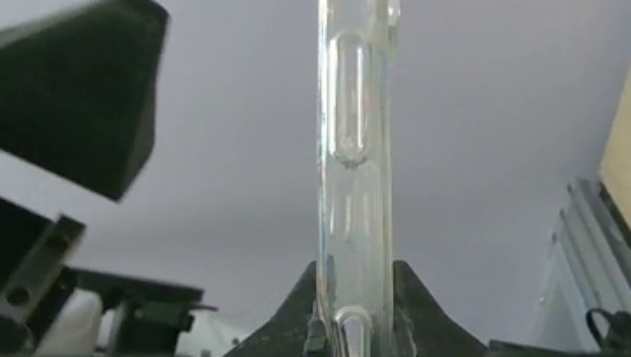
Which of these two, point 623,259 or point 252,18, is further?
point 252,18

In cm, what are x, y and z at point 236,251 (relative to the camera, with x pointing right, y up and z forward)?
(-8.2, -7.5, 82.7)

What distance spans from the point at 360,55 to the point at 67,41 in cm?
10.6

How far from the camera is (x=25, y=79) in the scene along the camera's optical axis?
207mm

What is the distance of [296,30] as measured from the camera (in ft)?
2.346

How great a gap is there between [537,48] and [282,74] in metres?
0.246

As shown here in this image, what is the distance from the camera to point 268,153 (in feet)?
2.541

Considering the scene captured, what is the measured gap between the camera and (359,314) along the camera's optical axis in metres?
0.107

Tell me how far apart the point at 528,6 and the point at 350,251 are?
623mm

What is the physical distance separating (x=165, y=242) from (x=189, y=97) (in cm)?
17.0

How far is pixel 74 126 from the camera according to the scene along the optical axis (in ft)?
0.699

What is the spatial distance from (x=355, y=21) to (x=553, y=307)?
73.9cm

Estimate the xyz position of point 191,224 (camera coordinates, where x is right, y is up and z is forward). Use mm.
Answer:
(-129, -46, 820)

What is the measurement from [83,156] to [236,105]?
0.539 meters

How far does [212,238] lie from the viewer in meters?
0.825

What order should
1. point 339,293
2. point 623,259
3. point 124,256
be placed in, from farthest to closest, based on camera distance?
point 124,256 → point 623,259 → point 339,293

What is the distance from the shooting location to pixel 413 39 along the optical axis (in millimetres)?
707

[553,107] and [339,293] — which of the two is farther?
[553,107]

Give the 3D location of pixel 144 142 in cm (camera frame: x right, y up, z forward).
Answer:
(-4.7, 1.0, 21.6)

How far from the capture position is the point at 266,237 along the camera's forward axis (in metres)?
0.817

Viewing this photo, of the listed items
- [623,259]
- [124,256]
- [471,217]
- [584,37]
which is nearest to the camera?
[623,259]

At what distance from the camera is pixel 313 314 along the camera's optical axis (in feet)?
0.351
